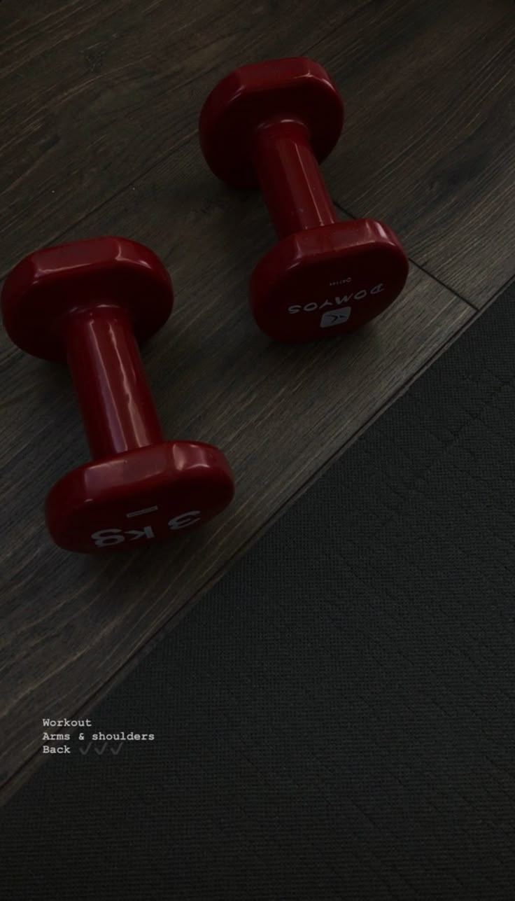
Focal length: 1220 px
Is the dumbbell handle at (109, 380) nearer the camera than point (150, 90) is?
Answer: yes
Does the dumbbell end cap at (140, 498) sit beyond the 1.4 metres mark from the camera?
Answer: no
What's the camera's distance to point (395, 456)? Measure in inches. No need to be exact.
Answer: 29 inches
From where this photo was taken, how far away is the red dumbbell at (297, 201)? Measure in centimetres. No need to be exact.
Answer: 71 centimetres
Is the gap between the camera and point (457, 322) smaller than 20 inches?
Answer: no
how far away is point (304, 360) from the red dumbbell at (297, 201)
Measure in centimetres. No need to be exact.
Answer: 10 centimetres
